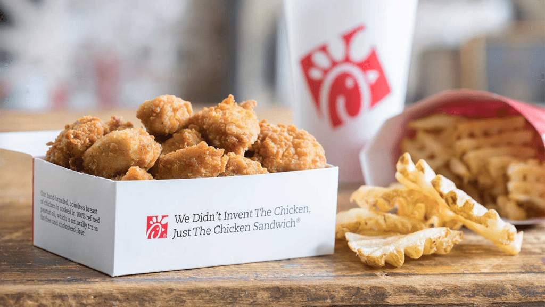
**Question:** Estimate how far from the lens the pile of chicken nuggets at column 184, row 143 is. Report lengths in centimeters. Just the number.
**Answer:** 43.6

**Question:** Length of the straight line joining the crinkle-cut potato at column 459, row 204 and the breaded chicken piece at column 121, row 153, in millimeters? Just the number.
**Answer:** 178

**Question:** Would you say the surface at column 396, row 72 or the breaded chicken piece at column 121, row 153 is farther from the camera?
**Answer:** surface at column 396, row 72

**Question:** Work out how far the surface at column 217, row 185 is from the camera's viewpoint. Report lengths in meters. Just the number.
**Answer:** 0.422

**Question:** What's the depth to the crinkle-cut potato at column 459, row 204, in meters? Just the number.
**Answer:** 0.451

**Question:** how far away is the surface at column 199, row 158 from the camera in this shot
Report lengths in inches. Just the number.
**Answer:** 16.4

